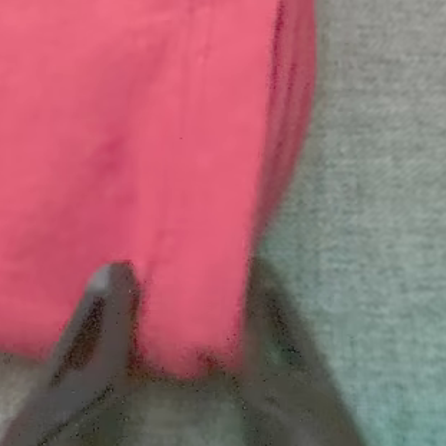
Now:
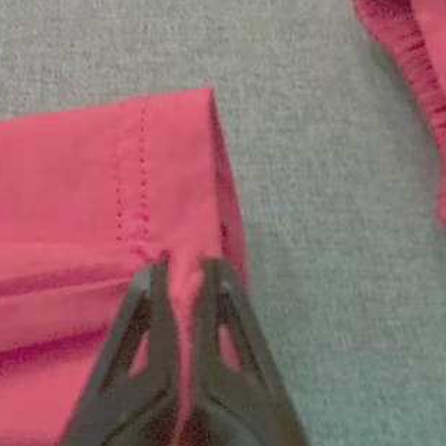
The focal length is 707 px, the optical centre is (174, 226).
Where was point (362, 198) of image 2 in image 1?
out of view
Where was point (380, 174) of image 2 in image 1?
out of view
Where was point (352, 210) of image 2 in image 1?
out of view
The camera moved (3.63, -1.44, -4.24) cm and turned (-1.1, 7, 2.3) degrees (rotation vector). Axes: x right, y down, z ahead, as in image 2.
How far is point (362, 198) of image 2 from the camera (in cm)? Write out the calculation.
Same point in image 1: out of view, so can't triangulate
Depth ≈ 16.2 cm
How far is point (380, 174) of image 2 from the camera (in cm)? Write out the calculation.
Same point in image 1: out of view, so can't triangulate
Depth ≈ 16.5 cm
